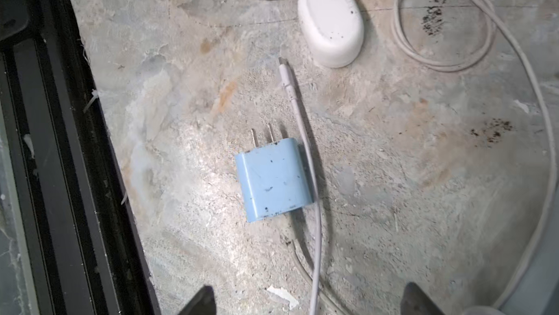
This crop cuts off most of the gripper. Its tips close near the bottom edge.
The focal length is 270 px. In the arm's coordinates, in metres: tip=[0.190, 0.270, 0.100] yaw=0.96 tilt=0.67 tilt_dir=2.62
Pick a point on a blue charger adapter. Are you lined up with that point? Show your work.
Blue charger adapter: pixel (272, 177)
Where the gripper would land if lowered vertically: (313, 256)
Offset right in the picture: about -0.026 m
Offset up in the picture: about 0.046 m
Picture right, in the arm's axes = (cos(yaw), sin(yaw)) = (cos(0.96), sin(0.96)) = (0.574, 0.819)
Picture up, in the arm's axes = (-sin(yaw), cos(yaw)) = (-0.819, 0.574)
Move = offset right * picture right + offset up * picture up = -0.026 * (0.574, 0.819) + 0.046 * (-0.819, 0.574) = (-0.053, 0.005) m
Goal = tip + move = (0.190, 0.270) + (-0.053, 0.005) = (0.137, 0.275) m
Distance to move = sqrt((-0.053)^2 + 0.005^2) = 0.053 m
Lined up (within 0.02 m)? 0.053 >= 0.02, so no
